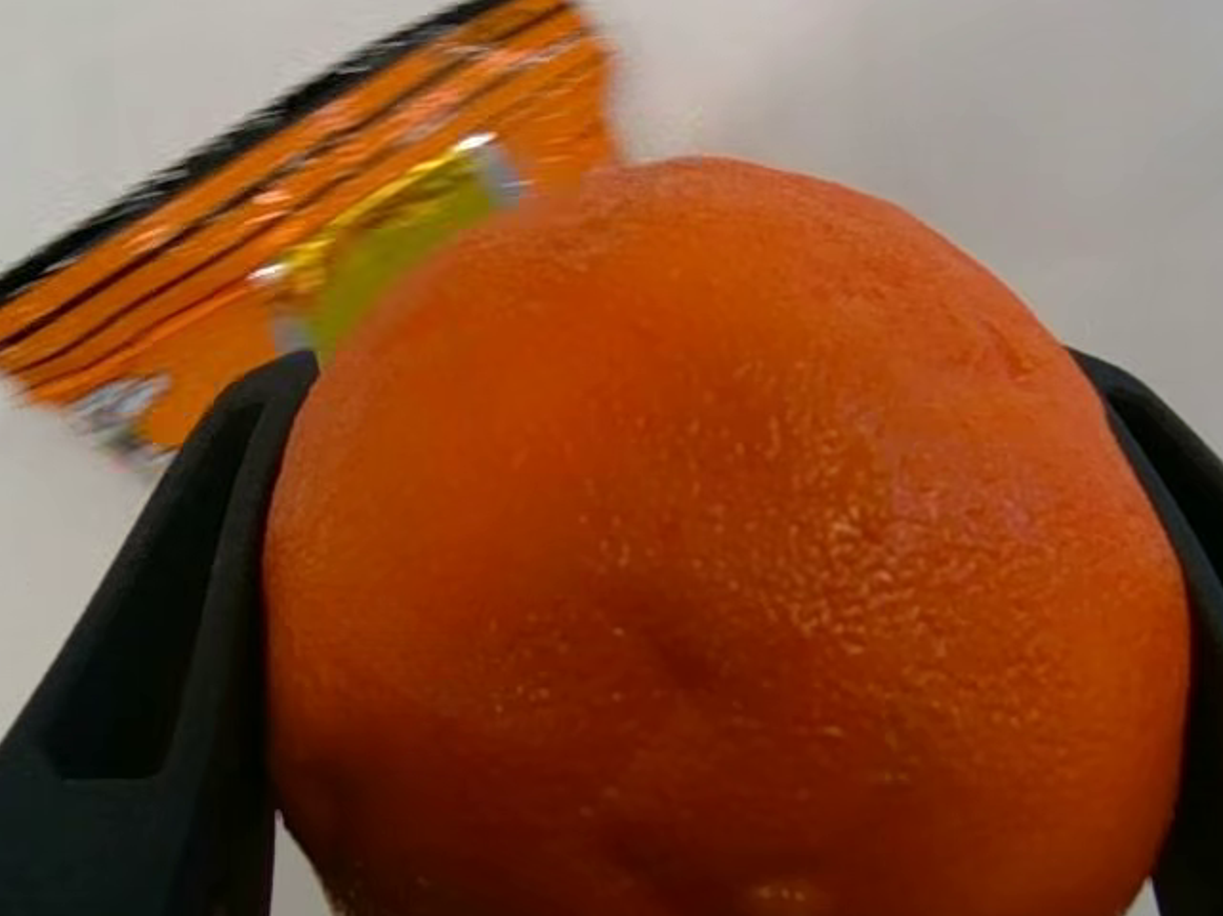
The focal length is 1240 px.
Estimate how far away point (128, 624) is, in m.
0.088
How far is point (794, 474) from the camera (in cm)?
7.5
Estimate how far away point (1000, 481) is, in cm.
7.7
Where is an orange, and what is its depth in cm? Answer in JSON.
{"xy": [727, 624], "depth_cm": 7.3}
